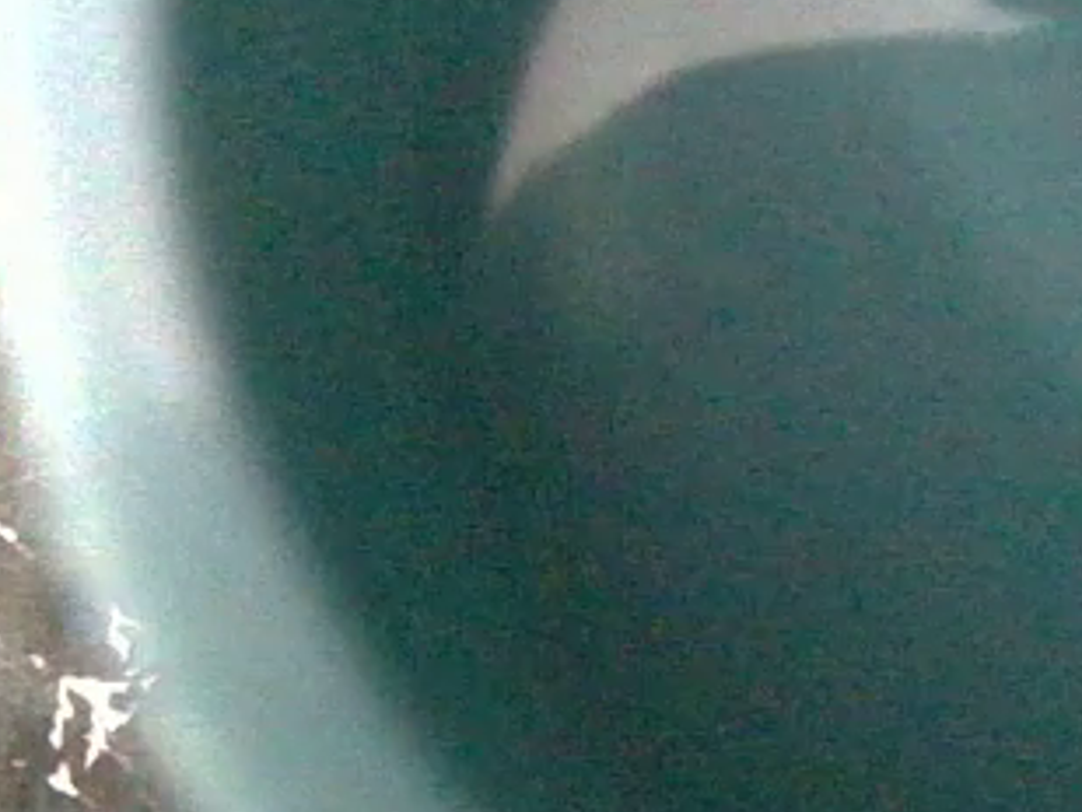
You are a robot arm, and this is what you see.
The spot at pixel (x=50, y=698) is 0.0 inches above the floor.
